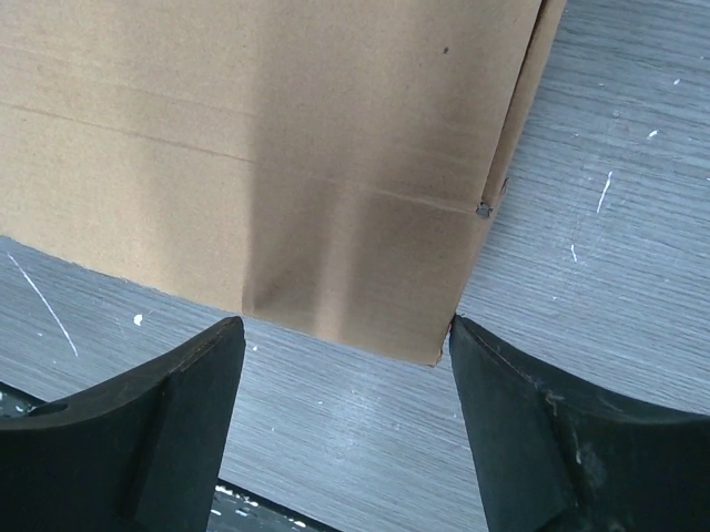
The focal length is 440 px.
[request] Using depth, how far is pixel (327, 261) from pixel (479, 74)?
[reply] About 0.067m, straight-line.
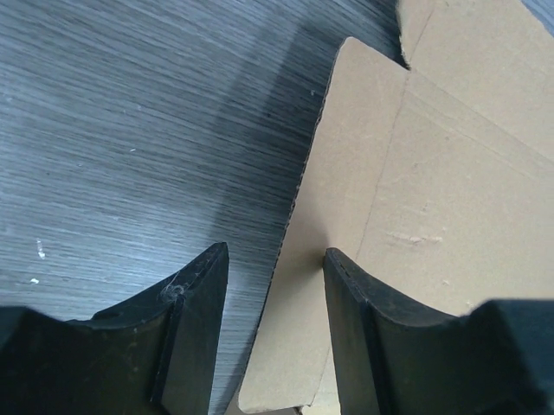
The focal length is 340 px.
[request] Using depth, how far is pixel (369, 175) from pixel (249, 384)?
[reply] About 0.120m, straight-line.
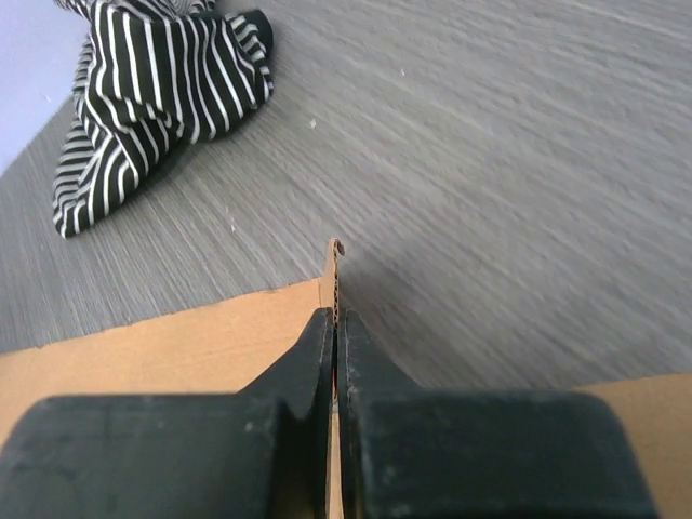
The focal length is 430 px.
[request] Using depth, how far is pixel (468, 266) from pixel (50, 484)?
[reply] About 0.154m, straight-line.
